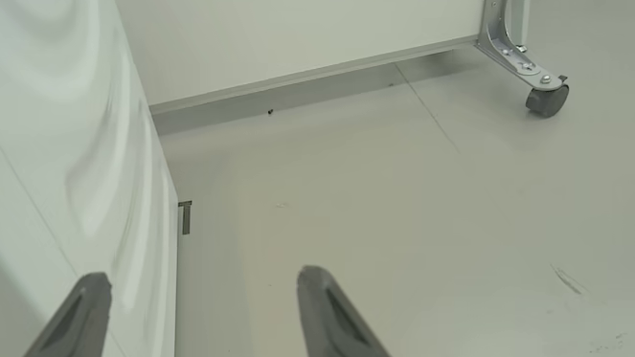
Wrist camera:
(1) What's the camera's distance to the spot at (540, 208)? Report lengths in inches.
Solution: 27.4 inches
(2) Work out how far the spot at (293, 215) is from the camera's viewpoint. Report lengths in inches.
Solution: 28.0 inches
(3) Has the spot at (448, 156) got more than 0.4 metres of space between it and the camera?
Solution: yes
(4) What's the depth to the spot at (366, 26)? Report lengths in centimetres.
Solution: 86.8 centimetres
